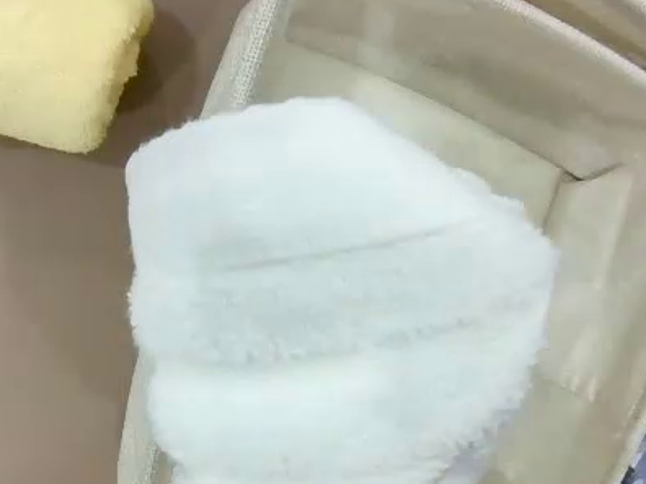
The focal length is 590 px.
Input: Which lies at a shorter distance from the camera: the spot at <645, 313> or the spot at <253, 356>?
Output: The spot at <253, 356>.
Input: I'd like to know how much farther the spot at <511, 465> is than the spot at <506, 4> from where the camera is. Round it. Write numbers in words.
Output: Fourteen centimetres.
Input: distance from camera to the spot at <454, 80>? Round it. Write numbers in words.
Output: Twenty-nine centimetres.
